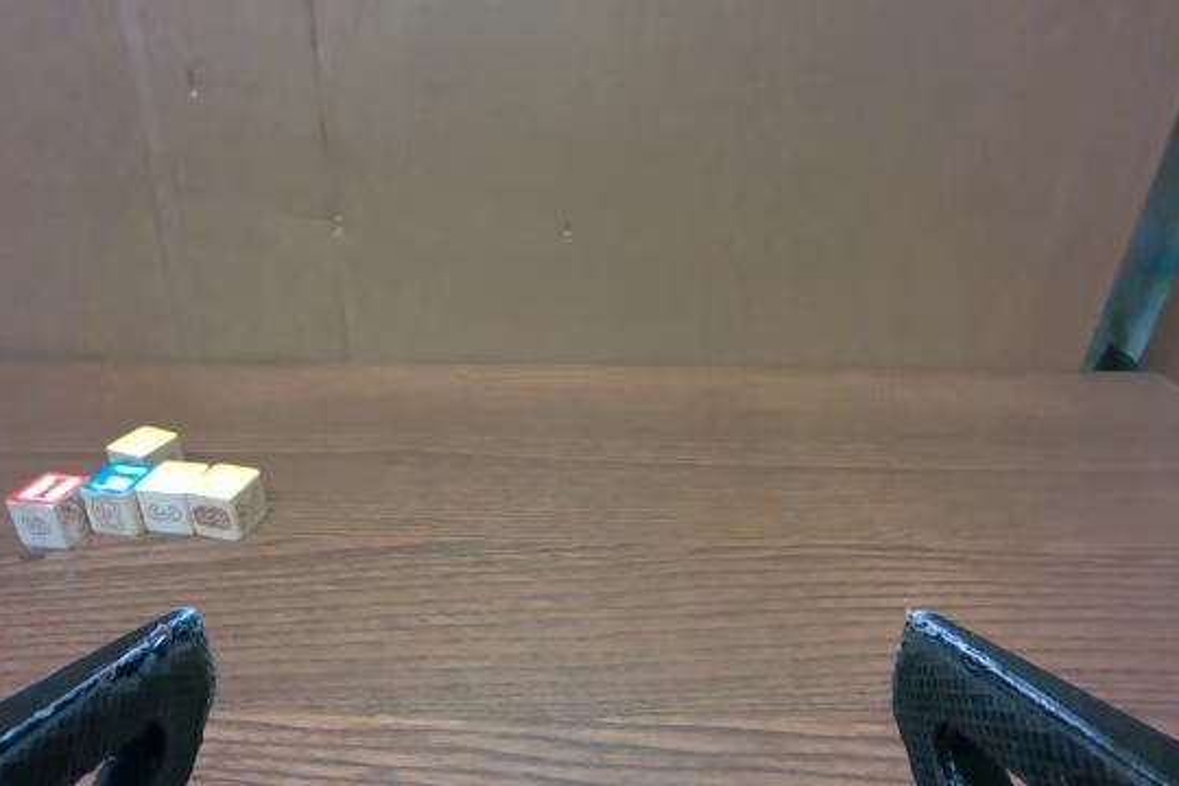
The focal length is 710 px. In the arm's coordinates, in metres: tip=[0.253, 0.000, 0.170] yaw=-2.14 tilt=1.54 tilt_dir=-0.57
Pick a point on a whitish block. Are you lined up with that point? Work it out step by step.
Whitish block: at (46, 505)
Where the gripper would land if lowered straight down: below the image
Offset right in the image ≈ -0.276 m
Offset up in the image ≈ 0.245 m
Image right, in the arm's axes = (cos(yaw), sin(yaw)) = (cos(-2.14), sin(-2.14)) = (-0.539, -0.842)
Image up, in the arm's axes = (-sin(yaw), cos(yaw)) = (0.842, -0.539)
Move = offset right · image right + offset up · image up = -0.276 · (-0.539, -0.842) + 0.245 · (0.842, -0.539) = (0.355, 0.100) m
New position = tip + move = (0.253, 0.000) + (0.355, 0.100) = (0.608, 0.100) m
Length of the move = √(0.355² + 0.100²) = 0.369 m
Lined up (within 0.02 m)? 0.369 ≥ 0.02, so no
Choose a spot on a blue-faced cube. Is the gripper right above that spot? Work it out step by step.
Blue-faced cube: at (110, 490)
Where the gripper would land if lowered straight down: below the image
Offset right in the image ≈ -0.250 m
Offset up in the image ≈ 0.259 m
Image right, in the arm's axes = (cos(yaw), sin(yaw)) = (cos(-2.14), sin(-2.14)) = (-0.539, -0.842)
Image up, in the arm's axes = (-sin(yaw), cos(yaw)) = (0.842, -0.539)
Move = offset right · image right + offset up · image up = -0.250 · (-0.539, -0.842) + 0.259 · (0.842, -0.539) = (0.353, 0.071) m
New position = tip + move = (0.253, 0.000) + (0.353, 0.071) = (0.606, 0.071) m
Length of the move = √(0.353² + 0.071²) = 0.360 m
Lined up (within 0.02 m)? 0.360 ≥ 0.02, so no
